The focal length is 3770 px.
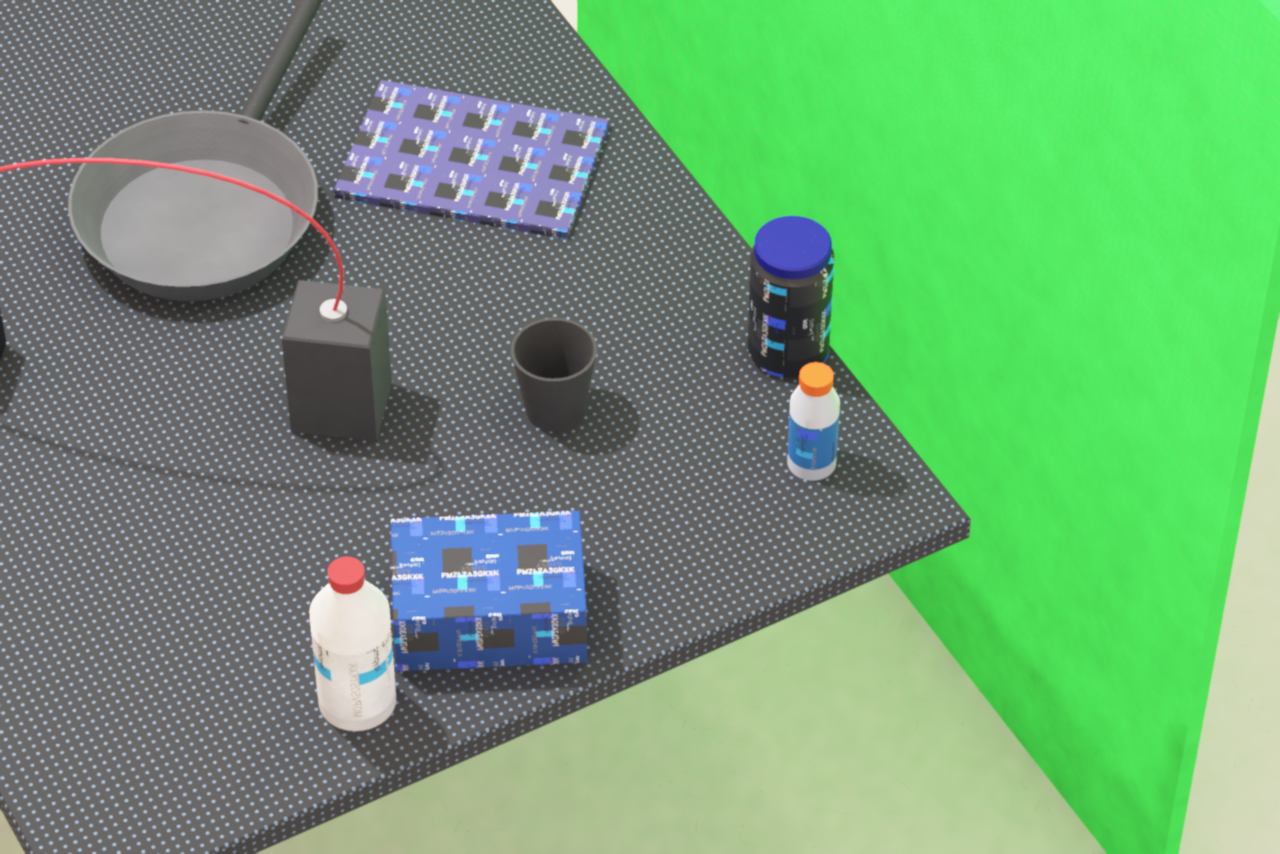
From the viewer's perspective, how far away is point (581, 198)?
3695 millimetres

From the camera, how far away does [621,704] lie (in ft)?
14.199

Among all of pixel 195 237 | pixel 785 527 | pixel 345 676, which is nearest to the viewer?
pixel 345 676

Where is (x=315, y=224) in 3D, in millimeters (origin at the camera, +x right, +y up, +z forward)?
(-283, 177, 3295)

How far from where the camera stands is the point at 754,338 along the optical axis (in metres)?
3.519

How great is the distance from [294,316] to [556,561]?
34.4cm

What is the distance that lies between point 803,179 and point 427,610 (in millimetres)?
1139

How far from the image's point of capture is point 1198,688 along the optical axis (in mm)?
3840

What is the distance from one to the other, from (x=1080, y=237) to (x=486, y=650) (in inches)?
31.03

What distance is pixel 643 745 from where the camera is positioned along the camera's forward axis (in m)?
4.289

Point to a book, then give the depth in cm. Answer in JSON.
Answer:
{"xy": [472, 159], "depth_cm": 371.6}

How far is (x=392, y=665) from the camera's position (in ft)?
10.633

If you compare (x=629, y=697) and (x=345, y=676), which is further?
(x=629, y=697)

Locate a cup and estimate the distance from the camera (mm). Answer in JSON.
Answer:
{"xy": [554, 371], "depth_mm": 3513}

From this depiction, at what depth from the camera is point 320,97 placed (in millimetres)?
3791

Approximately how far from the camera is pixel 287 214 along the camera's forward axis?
12.059ft

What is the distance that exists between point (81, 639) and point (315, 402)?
1.027ft

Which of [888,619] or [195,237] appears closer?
[195,237]

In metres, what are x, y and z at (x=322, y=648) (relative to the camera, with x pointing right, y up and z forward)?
(-0.268, -0.187, 3.191)
